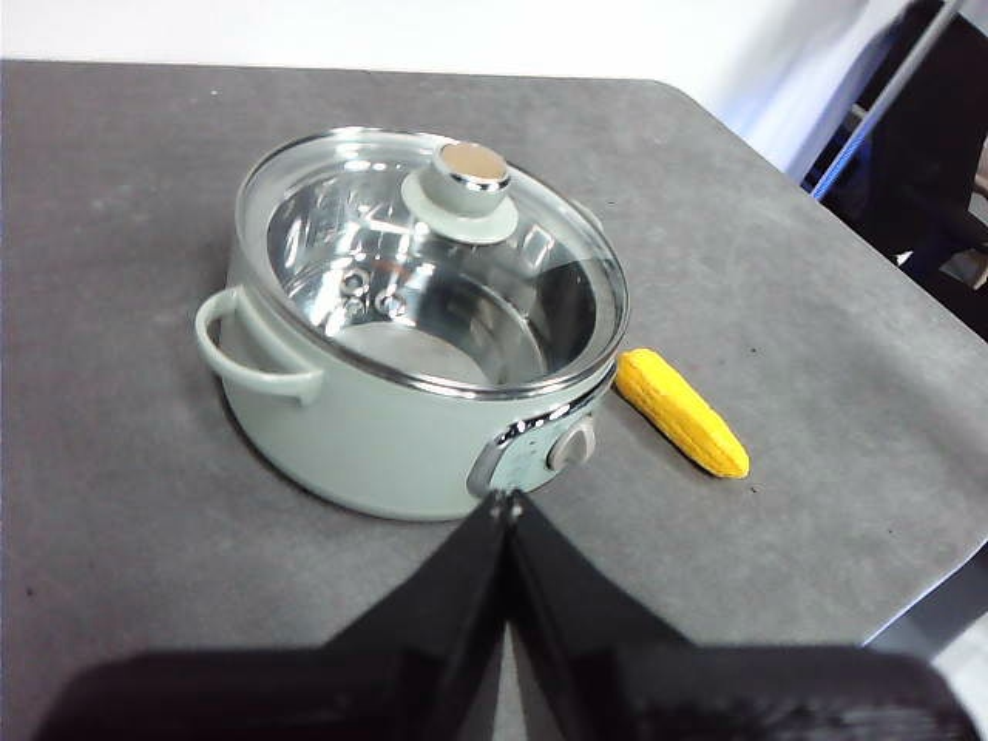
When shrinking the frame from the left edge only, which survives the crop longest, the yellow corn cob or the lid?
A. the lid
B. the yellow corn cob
B.

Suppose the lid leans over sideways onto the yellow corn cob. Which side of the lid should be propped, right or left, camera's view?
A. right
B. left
A.

